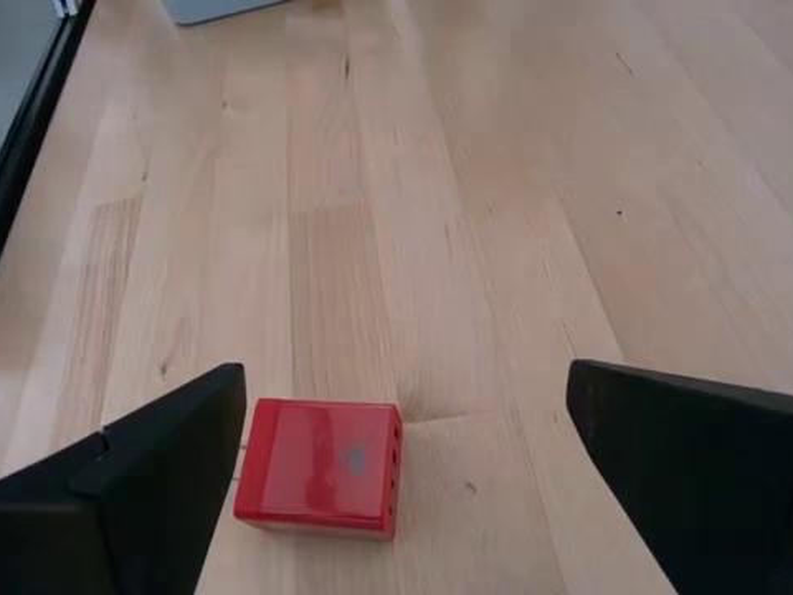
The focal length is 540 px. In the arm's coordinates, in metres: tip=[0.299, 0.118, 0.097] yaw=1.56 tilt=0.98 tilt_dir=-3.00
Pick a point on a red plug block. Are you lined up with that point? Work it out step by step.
Red plug block: at (322, 456)
Going straight down, the gripper lands at: (458, 512)
Error right in the image ≈ -0.045 m
Error up in the image ≈ 0.016 m
Image right, in the arm's axes = (cos(yaw), sin(yaw)) = (cos(1.56), sin(1.56)) = (0.011, 1.000)
Image up, in the arm's axes = (-sin(yaw), cos(yaw)) = (-1.000, 0.011)
Move = error right × image right + error up × image up = -0.045 × (0.011, 1.000) + 0.016 × (-1.000, 0.011) = (-0.016, -0.045) m
New position = tip + move = (0.299, 0.118) + (-0.016, -0.045) = (0.283, 0.073) m
Distance to move = √((-0.016)² + (-0.045)²) = 0.048 m
Lined up (within 0.02 m)? 0.048 ≥ 0.02, so no
